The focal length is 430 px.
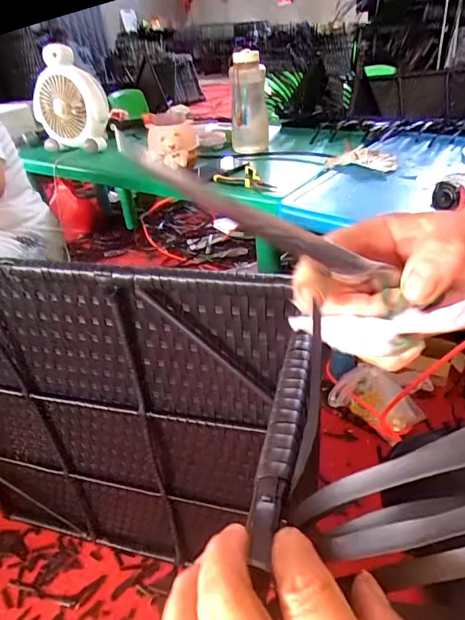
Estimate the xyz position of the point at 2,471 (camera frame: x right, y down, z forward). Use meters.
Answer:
(-0.419, 0.293, 0.776)

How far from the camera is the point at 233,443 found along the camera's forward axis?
552 mm

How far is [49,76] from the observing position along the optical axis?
1361 mm

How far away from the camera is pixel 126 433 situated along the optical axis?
2.004 feet

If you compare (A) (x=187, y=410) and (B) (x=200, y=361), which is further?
(A) (x=187, y=410)

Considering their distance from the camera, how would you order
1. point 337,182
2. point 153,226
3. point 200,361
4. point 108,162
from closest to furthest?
point 200,361, point 337,182, point 108,162, point 153,226

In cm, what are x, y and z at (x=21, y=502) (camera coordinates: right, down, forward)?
(-41.7, 38.1, 84.1)

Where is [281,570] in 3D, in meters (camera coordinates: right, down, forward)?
(0.018, 0.093, 0.152)

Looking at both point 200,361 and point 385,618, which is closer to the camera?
point 385,618

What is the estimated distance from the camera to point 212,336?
0.456 metres

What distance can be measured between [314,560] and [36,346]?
1.612 ft

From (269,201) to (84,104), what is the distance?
86.0 centimetres

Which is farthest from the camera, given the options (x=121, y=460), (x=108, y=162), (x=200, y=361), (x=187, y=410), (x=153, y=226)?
(x=153, y=226)

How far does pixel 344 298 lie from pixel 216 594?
14.6cm

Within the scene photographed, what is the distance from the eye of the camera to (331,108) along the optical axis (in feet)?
4.717

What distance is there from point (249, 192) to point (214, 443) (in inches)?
23.88

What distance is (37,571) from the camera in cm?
80.0

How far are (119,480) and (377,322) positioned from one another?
0.603 metres

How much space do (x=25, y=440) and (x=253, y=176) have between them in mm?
757

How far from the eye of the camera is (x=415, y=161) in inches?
39.53

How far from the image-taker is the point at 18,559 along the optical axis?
0.827 meters

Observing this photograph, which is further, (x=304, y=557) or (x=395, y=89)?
(x=395, y=89)

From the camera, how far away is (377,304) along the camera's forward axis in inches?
8.46
